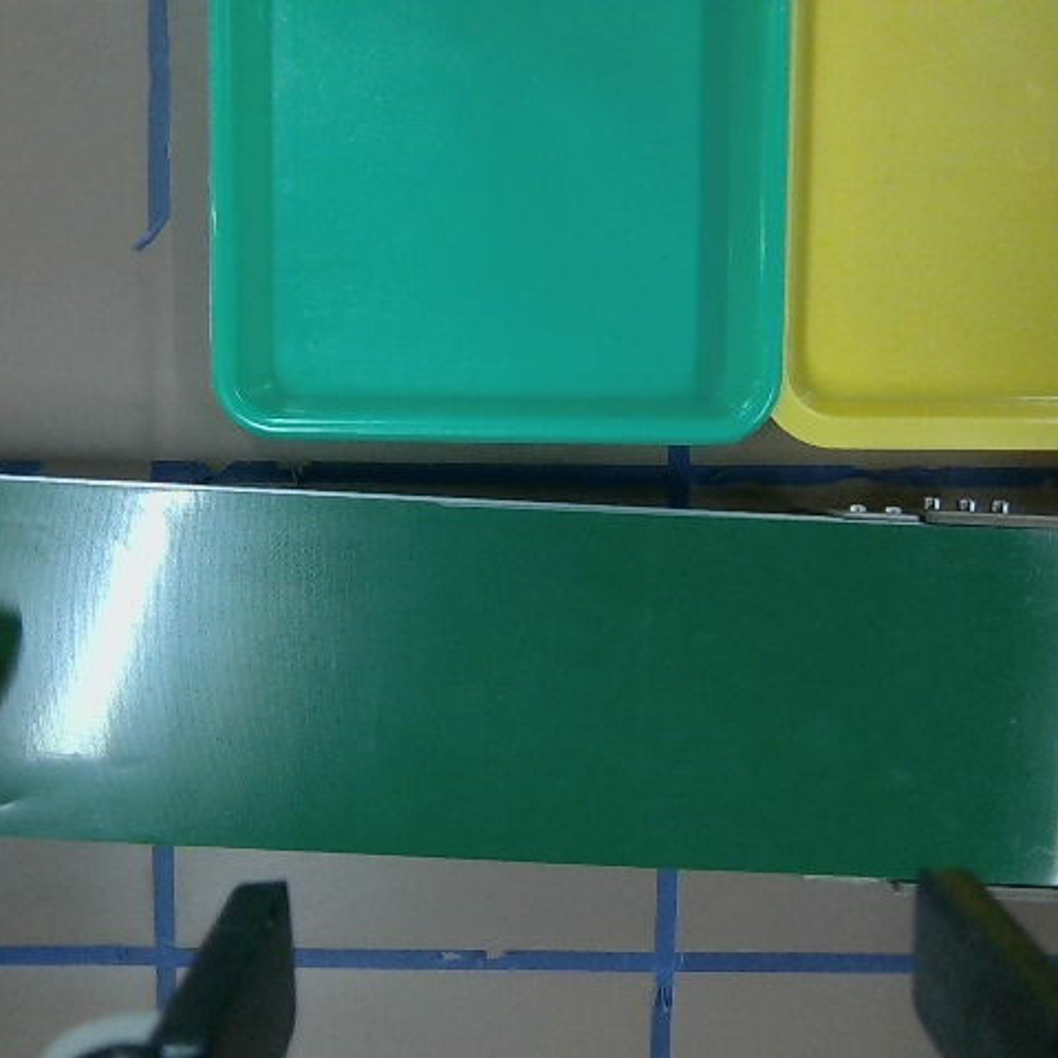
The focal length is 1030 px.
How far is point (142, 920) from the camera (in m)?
0.499
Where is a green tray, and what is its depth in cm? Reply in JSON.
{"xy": [499, 214], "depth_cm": 46.9}
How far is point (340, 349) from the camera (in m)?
0.475
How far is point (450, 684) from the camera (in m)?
0.420
